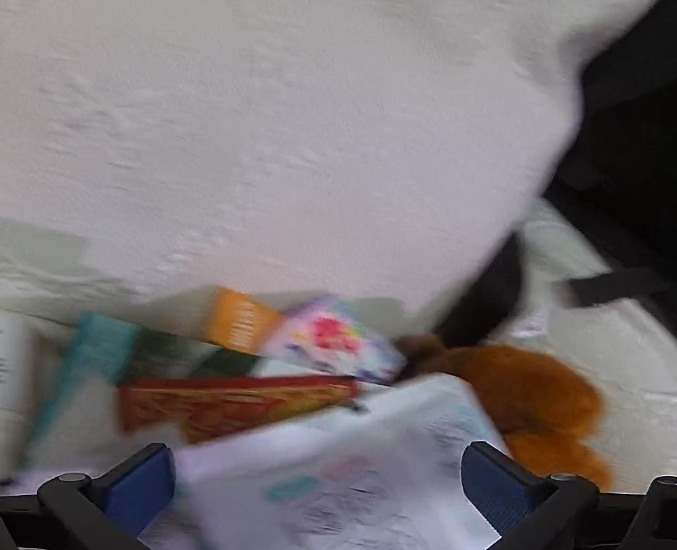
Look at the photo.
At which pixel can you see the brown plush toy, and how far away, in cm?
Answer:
(546, 400), 22.3 centimetres
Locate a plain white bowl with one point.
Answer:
not found
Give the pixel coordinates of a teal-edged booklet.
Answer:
(90, 367)
